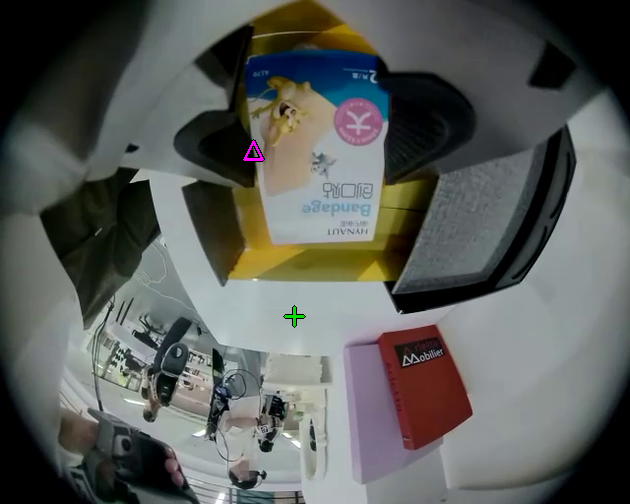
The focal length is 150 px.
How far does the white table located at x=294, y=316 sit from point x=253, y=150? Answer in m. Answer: 0.24
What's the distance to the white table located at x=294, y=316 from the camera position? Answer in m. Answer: 0.24
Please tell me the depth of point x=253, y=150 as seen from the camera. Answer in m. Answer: 0.08
